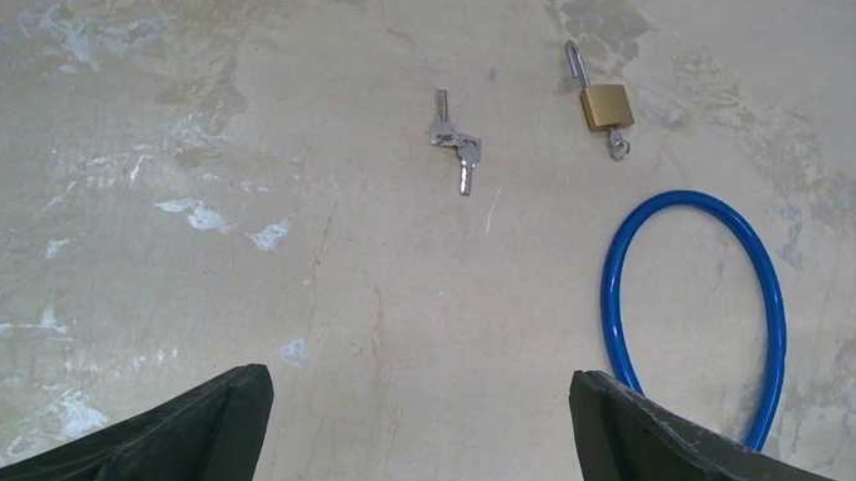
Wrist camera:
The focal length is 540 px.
The horizontal offset in the image from the tool tip to the key at [467, 151] is 22 millimetres to the right.
For the fingertips to be even with the key at [467, 151], the arm must advance 234 millimetres.
